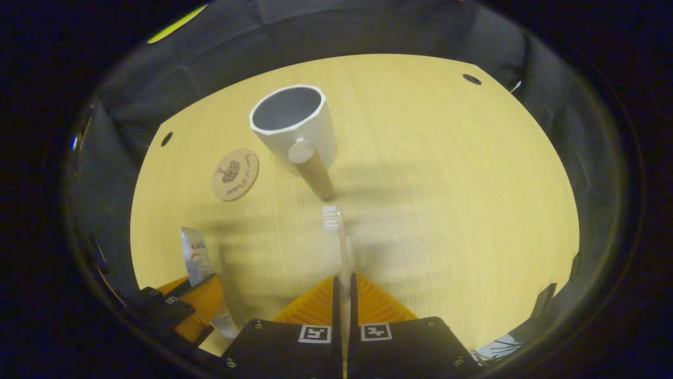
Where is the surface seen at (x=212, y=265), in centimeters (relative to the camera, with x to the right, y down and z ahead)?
(-18.6, 12.2, 21.5)

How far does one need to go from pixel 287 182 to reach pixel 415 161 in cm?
17.6

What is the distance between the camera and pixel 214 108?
1.239ft

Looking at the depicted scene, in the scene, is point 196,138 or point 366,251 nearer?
point 366,251

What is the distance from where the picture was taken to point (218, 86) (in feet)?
1.55

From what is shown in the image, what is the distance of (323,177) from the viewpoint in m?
0.17

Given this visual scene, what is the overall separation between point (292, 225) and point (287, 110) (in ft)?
0.54

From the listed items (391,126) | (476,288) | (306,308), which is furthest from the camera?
(391,126)

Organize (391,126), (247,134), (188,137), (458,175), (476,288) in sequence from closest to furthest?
1. (476,288)
2. (458,175)
3. (391,126)
4. (247,134)
5. (188,137)

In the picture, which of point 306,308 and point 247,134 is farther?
point 247,134

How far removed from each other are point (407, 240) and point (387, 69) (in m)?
0.42

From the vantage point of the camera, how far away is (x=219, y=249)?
0.736 ft

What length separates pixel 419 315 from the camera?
0.514ft

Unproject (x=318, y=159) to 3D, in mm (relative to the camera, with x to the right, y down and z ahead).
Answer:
(-14, -28, 150)

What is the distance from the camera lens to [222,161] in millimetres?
286

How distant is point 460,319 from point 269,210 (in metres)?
0.30

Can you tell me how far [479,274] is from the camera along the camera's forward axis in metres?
0.16

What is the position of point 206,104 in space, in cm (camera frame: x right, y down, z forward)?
(-37.0, -29.2, 40.0)

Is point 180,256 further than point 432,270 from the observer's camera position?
Yes

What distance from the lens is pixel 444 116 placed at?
26.8cm

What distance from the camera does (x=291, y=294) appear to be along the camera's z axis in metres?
0.19

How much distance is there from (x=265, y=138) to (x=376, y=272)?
0.653 feet

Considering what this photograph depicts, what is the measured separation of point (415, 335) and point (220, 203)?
0.30 metres
